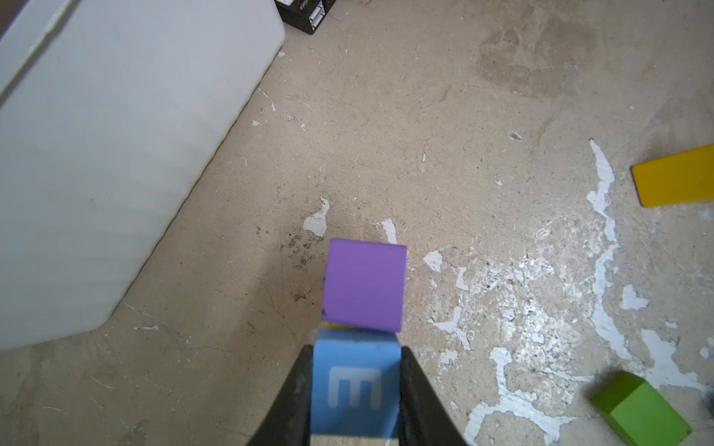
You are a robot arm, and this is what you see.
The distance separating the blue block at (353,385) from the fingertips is 11 mm.
